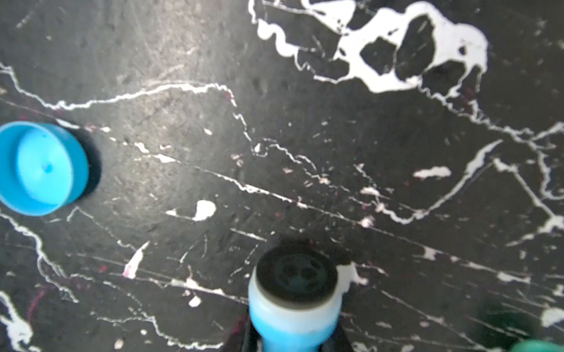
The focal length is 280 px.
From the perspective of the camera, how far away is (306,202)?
0.289 feet

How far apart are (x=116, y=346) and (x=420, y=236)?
11.1cm

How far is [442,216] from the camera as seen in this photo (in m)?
0.087

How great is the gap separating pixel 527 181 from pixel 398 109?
4.7cm

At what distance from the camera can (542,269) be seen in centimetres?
9.0

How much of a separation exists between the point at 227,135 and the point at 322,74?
3.3cm

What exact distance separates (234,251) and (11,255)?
7.6 centimetres

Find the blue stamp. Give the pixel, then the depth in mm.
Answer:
(295, 323), 69 mm

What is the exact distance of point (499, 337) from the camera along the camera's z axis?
0.096 meters

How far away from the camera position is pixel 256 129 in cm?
8.4

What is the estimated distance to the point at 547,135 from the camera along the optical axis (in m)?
0.081

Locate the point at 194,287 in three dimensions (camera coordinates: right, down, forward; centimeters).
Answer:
(-3.0, 3.5, 9.5)

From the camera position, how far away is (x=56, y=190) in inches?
3.44

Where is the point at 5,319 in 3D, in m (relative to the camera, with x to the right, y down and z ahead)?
(-0.098, 0.047, 0.101)

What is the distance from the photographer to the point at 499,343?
0.315 ft
